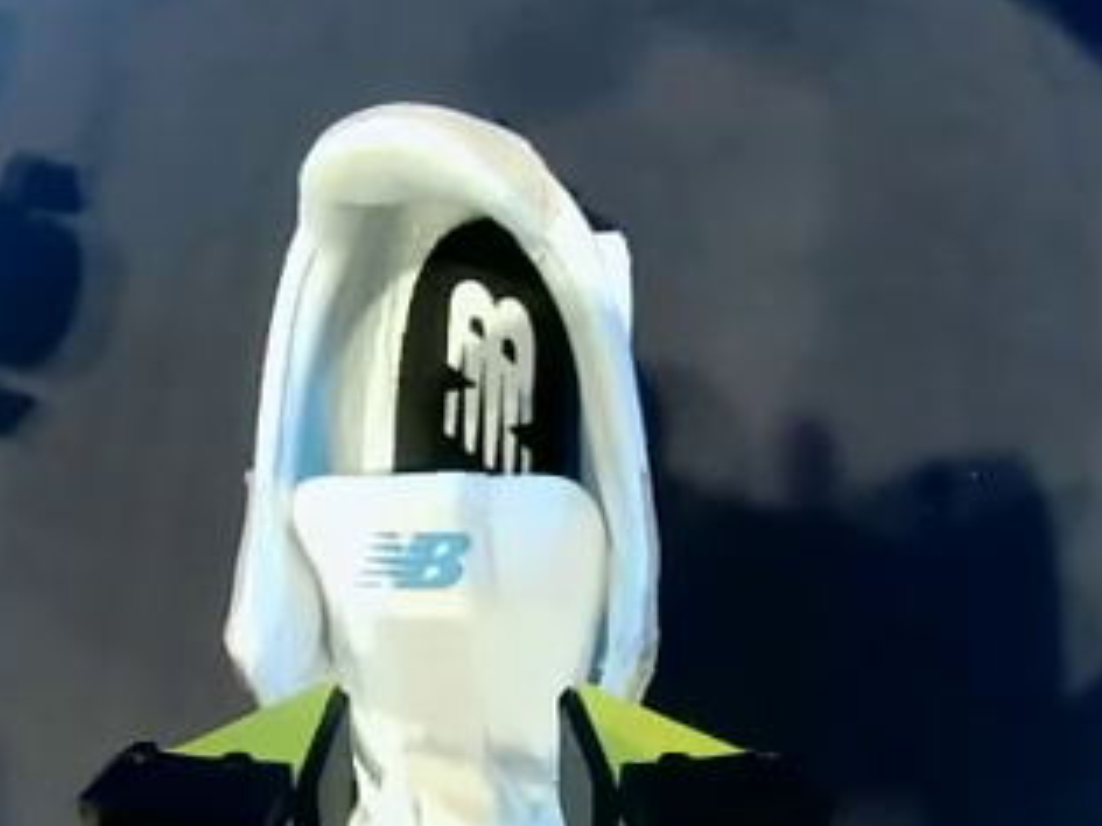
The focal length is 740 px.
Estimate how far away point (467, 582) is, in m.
0.154
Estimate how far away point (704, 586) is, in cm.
22.9
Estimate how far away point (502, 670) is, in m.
0.153
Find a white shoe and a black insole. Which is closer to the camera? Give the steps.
White shoe: at (446, 544), depth ≈ 15.6 cm
Black insole: at (484, 379), depth ≈ 20.7 cm
Depths: 15.6 < 20.7
Answer: white shoe
